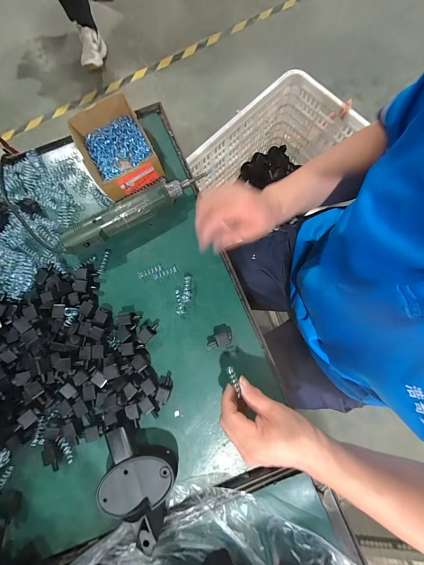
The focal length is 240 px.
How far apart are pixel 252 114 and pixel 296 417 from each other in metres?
1.030

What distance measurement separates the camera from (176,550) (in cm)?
32.5

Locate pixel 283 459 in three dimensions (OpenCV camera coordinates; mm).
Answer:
(81, 200, 276)

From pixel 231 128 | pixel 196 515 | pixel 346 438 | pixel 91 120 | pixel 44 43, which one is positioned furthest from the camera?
pixel 44 43

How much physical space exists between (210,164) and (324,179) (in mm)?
720

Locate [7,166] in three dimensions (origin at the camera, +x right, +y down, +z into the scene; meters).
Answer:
(-0.366, -0.208, 0.439)

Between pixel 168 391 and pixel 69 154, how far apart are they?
1.465 feet

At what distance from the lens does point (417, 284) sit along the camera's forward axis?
20.0 centimetres

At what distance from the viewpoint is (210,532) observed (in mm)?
332

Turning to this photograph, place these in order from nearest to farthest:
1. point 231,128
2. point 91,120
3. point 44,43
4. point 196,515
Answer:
point 196,515 < point 91,120 < point 231,128 < point 44,43

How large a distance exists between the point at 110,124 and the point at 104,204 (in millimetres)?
147

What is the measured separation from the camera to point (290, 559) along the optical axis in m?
0.323

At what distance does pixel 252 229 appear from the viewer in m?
0.316

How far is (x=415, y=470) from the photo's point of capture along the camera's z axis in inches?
11.31

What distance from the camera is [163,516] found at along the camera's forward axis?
337 mm

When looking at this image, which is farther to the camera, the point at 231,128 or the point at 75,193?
the point at 231,128

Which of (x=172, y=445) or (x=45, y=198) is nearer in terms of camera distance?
(x=172, y=445)

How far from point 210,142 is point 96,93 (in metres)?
0.999

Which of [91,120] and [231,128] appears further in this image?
[231,128]

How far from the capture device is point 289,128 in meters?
1.145

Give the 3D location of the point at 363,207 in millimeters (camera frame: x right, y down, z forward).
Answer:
(171, -84, 275)

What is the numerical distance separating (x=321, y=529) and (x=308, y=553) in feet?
0.132

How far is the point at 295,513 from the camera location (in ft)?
1.084
